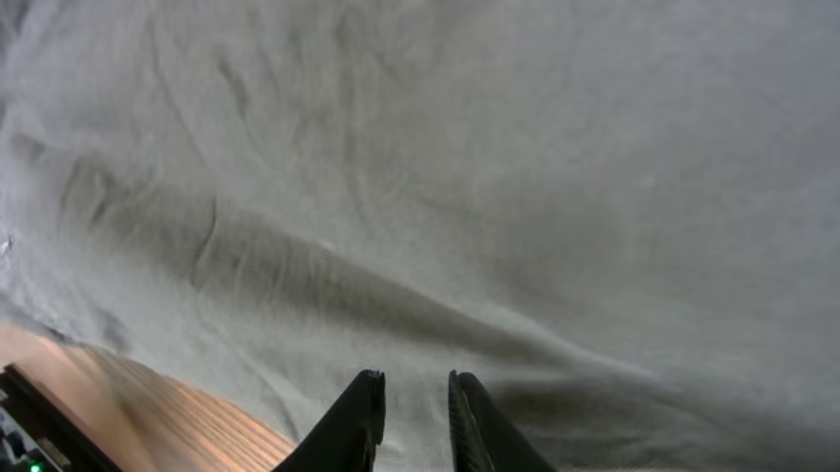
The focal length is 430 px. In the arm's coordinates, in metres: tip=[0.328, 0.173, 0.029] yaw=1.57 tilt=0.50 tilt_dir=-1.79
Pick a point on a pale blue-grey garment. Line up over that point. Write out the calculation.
Pale blue-grey garment: at (500, 189)
Where the gripper would land: (480, 311)
Offset right in the picture ≈ 0.003 m
Offset up in the picture ≈ 0.038 m
Picture right, in the arm's axes = (cos(yaw), sin(yaw)) = (cos(1.57), sin(1.57)) = (0.001, 1.000)
Picture up, in the arm's axes = (-sin(yaw), cos(yaw)) = (-1.000, 0.001)
Move = offset right × picture right + offset up × picture up = 0.003 × (0.001, 1.000) + 0.038 × (-1.000, 0.001) = (-0.038, 0.003) m
New position = tip + move = (0.328, 0.173) + (-0.038, 0.003) = (0.290, 0.176) m
Distance to move = √((-0.038)² + 0.003²) = 0.038 m
Lined up before moving (within 0.02 m)? 0.038 ≥ 0.02, so no
